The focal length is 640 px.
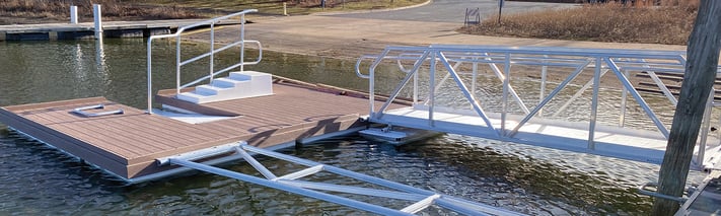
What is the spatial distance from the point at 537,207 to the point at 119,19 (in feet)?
121

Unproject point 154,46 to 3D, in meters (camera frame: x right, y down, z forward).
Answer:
(-8.52, -2.56, 26.50)

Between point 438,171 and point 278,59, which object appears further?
point 278,59

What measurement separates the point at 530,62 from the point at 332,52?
16.2 meters

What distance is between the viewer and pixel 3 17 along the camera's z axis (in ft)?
129

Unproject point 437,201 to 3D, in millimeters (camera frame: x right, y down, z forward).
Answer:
(751, 909, 6242)

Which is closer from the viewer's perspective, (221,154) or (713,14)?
(713,14)

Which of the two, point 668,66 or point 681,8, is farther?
point 681,8

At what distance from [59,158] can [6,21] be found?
3287cm

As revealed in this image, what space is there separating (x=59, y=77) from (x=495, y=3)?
36.1 metres

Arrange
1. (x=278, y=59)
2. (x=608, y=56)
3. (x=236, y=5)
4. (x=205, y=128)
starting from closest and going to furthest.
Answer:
(x=608, y=56) → (x=205, y=128) → (x=278, y=59) → (x=236, y=5)

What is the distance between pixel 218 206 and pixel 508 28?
922 inches

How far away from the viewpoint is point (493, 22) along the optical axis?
30.1 metres

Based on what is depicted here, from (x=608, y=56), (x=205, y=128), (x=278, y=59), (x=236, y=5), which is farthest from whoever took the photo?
(x=236, y=5)

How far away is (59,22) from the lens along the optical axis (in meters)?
35.6

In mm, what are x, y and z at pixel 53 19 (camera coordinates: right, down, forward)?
(-18335, -5264, 38219)

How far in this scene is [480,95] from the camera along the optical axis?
14742mm

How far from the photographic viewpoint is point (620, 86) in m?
16.6

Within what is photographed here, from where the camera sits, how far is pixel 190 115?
10.9m

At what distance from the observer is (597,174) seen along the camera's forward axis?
335 inches

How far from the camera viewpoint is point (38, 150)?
905 centimetres

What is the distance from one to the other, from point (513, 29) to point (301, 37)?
9399 mm

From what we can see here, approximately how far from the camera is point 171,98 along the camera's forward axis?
37.1 feet
